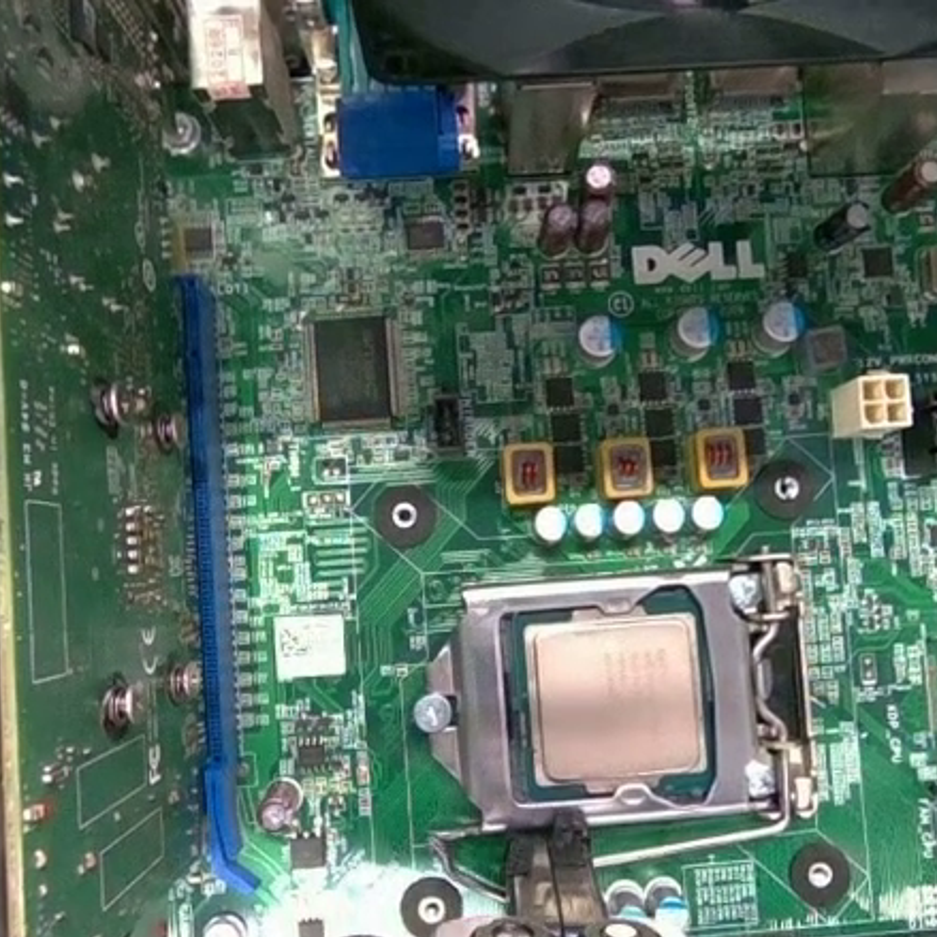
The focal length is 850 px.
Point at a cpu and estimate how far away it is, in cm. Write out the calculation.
Position in the image: (615, 699)
Edges: (532, 707), (700, 697)
Span in pixels = √((700 − 532)² + (707 − 697)²) = 168 px
Actual span ≈ 3.2 cm
Depth = focal length × actual span ÷ span in pixels = 850 × 3.2 ÷ 168 = 16.2 cm
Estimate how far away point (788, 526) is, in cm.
16.6
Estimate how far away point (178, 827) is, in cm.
13.3
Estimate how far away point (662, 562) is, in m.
0.163
